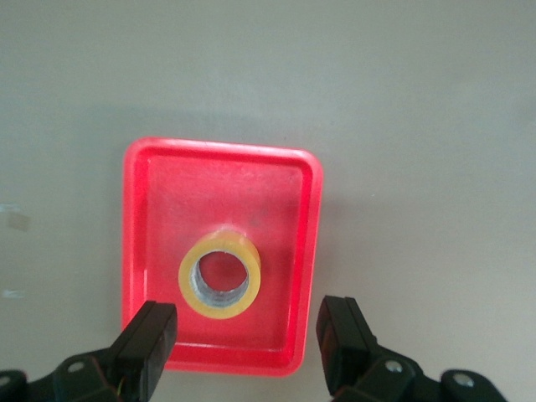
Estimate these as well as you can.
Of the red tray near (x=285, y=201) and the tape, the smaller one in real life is the tape.
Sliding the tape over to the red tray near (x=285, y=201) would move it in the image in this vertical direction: up.
